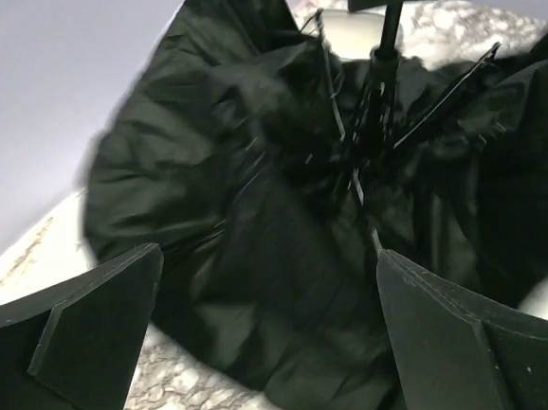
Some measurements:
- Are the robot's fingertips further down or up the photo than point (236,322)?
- up
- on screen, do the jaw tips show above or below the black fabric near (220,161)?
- below
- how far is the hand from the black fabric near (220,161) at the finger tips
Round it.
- 21 cm
